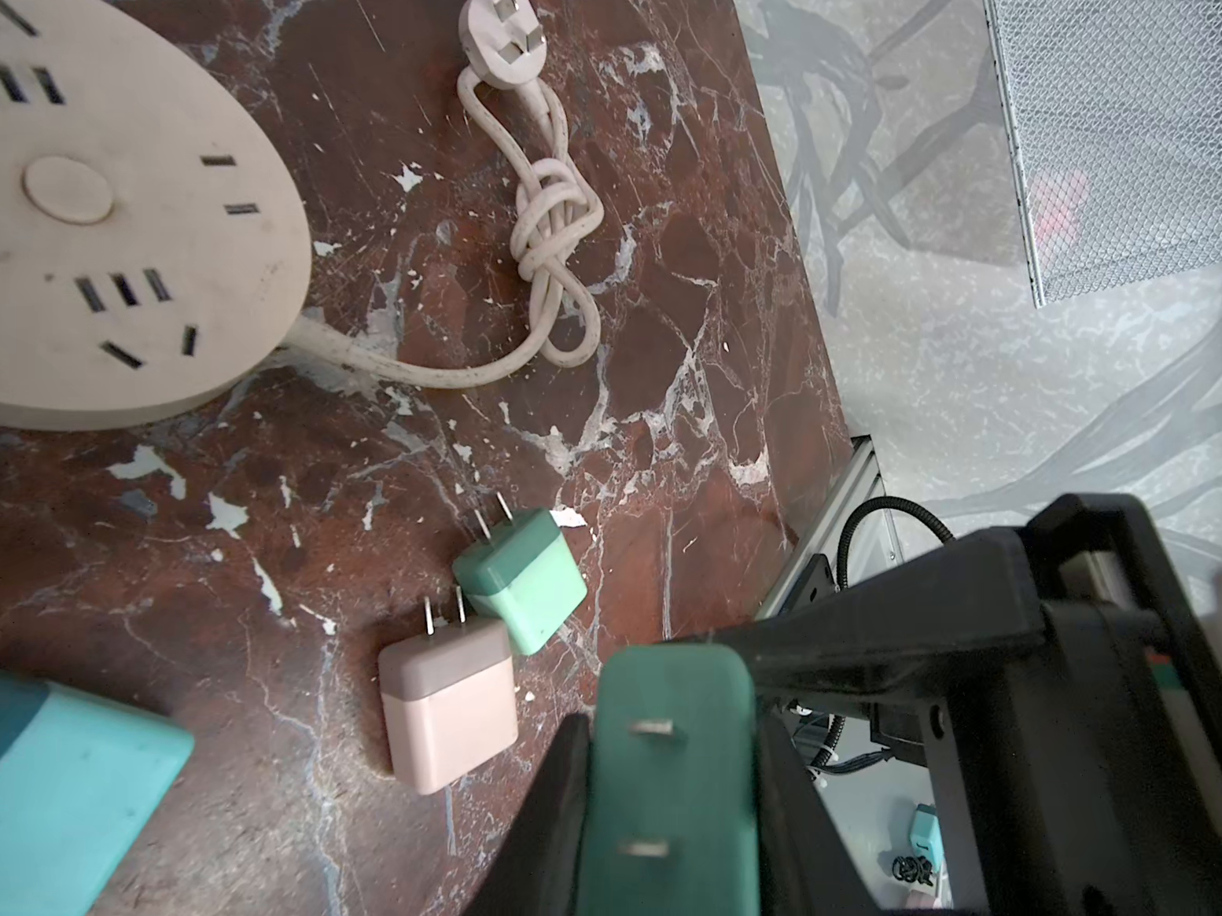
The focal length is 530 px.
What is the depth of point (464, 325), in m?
0.239
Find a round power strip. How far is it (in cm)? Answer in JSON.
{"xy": [125, 240], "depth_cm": 13.5}
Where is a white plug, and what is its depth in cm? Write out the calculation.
Pixel: (502, 37)
Edge pixels: (465, 51), (538, 20)
Size in the image = √((538 - 465)² + (51 - 20)²) = 79 px
Actual size ≈ 3.6 cm
Distance from the camera = focal length · actual size / size in the image = 530 · 3.6 / 79 = 24.2 cm
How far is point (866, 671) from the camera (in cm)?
11.5
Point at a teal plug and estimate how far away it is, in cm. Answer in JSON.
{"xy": [518, 577], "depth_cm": 21.7}
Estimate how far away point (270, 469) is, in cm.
17.7
